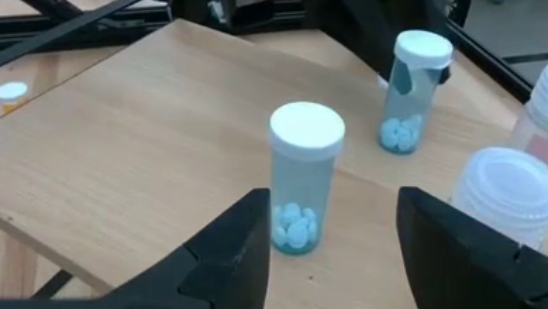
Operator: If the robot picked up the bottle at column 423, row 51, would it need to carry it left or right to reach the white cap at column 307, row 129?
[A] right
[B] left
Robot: B
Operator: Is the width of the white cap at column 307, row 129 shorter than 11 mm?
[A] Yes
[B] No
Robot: B
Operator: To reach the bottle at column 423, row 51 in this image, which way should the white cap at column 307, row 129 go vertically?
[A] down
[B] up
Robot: B
